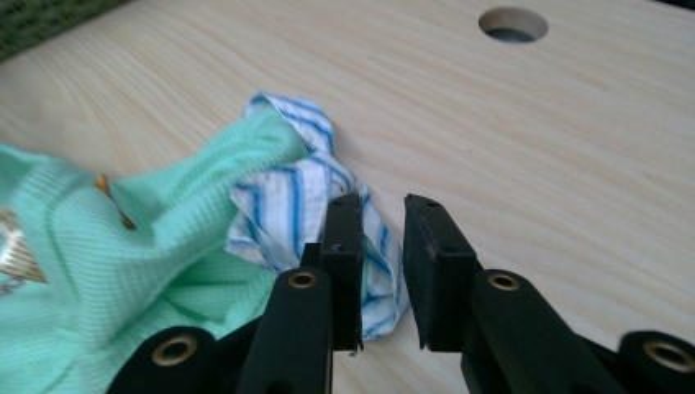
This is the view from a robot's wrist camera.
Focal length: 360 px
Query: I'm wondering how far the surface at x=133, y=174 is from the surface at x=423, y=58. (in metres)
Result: About 0.201 metres.
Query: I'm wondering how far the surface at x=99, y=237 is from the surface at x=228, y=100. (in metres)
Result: About 0.128 metres.
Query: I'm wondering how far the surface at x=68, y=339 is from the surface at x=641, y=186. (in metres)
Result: About 0.276 metres.
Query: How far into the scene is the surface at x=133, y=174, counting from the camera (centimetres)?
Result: It's roughly 20.7 centimetres from the lens.
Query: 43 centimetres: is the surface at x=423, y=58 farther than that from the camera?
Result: nope
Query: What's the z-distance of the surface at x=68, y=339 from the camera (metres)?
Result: About 0.150 metres from the camera.
